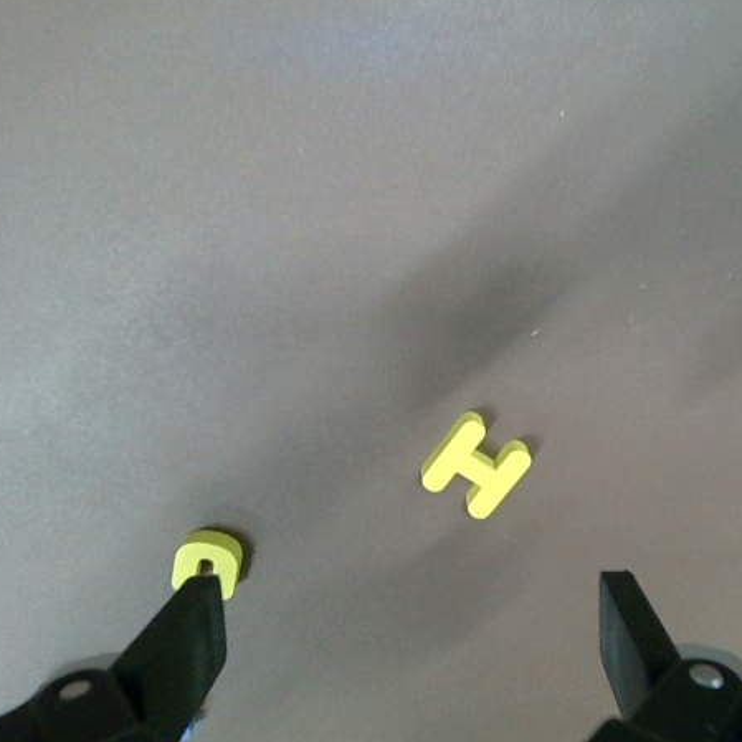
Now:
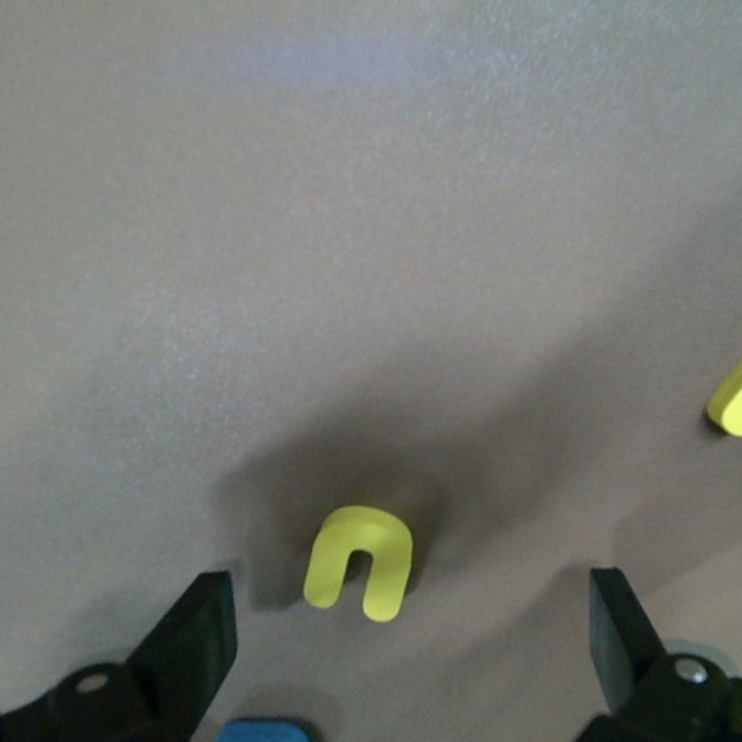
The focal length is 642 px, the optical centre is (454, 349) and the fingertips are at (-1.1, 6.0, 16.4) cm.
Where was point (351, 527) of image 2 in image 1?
[201, 547]
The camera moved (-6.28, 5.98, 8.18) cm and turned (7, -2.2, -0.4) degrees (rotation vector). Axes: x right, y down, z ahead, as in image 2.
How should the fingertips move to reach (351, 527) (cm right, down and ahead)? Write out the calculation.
Same point in image 1: (201, 547)
Lens distortion: small
Corrected for the turn = (201, 547) rotated by (-7, 2.2, 0.4) degrees = (216, 631)
Disparity in x = 216 - 351 = -135 px
Pixels from centre = 216 - 454 = -238 px
Depth = (focal length · move right - pixels from centre · move ahead) / disparity = (642 · (-6.28) - (-238) · 8.18) / (-135) = (-4031.76 - (-1946.84)) / (-135) = -2084.92 / (-135) = 15.4 cm
Right of the camera = (x - centre x) · depth / focal length = (351 - 454) · 15.4 / 642 = -2.5 cm
Down from the camera = (y - centre y) · depth / focal length = (527 - 349) · 15.4 / 642 = 4.3 cm
From the fingertips = (right, down, depth) - fingertips = (-2.5, 4.3, 15.4) - (-1.1, 6.0, 16.4) = (-1.4, -1.7, -1.0) cm
If I closed now, would that point be between the fingertips? maybe
